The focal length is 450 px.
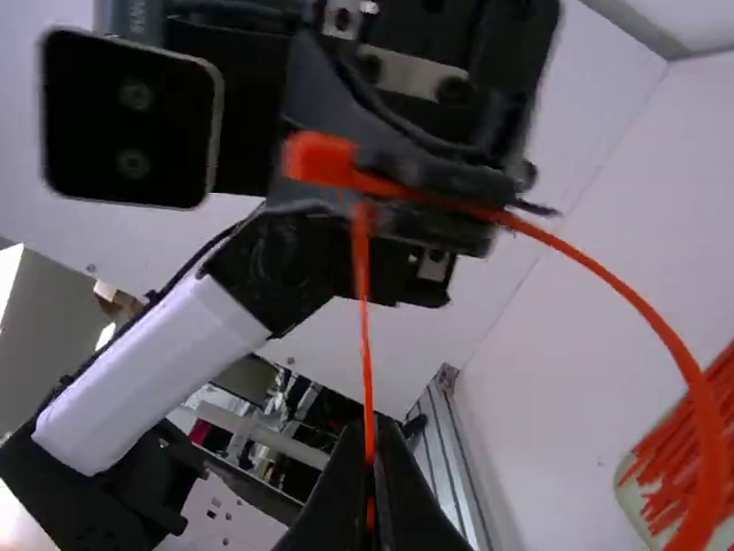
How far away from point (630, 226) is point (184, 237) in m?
0.693

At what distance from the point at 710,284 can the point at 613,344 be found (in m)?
0.124

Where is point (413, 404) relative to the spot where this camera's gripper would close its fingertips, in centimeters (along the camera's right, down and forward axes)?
(8.9, 21.1, 80.1)

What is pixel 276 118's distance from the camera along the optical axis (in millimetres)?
145

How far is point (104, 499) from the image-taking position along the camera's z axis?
11.51 inches

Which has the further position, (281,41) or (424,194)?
(281,41)

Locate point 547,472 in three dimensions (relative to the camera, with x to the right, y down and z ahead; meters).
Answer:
(0.216, 0.231, 0.539)

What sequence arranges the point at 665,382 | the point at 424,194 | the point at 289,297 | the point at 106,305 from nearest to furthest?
the point at 424,194 < the point at 289,297 < the point at 665,382 < the point at 106,305

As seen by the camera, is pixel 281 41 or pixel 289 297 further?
pixel 289 297

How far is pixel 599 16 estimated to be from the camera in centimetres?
67.6

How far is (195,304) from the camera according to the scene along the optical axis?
0.794 feet

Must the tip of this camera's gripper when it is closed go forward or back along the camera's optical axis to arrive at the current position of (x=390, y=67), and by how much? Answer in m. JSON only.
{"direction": "forward", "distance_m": 0.018}

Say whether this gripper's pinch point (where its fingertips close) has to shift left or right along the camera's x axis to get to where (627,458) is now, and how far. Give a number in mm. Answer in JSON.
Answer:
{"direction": "right", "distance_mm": 256}

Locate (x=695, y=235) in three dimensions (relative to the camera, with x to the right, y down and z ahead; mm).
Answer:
(368, -51, 501)

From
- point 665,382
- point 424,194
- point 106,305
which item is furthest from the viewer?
point 106,305

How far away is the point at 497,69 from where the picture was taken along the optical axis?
11.9 centimetres

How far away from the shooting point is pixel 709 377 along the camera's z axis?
0.401 m

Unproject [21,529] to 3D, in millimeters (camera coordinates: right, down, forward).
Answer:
(-233, 167, 299)

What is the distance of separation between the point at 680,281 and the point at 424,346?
17.80 inches

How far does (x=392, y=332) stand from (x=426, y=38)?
74.4 centimetres

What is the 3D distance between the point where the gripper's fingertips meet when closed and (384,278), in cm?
7.0

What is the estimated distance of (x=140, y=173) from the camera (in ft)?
0.400

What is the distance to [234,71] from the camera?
0.136 m

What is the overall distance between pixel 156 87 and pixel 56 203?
0.793m

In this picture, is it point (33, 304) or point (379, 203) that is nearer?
point (379, 203)

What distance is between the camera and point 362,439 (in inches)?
3.21

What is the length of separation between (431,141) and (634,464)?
483mm
